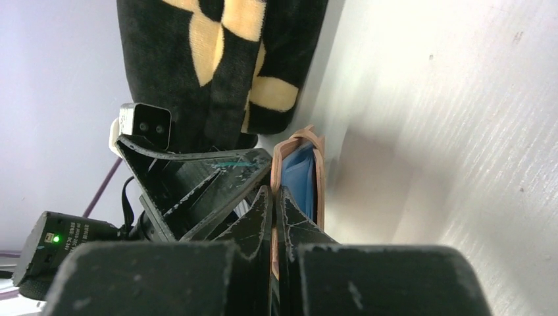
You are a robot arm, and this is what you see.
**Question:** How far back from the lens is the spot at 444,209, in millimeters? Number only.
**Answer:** 138

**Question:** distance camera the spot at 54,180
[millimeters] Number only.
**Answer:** 589

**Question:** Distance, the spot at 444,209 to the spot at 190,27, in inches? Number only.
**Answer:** 10

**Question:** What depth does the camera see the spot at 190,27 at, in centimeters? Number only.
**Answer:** 26

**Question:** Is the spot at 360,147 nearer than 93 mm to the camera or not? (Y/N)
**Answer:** N

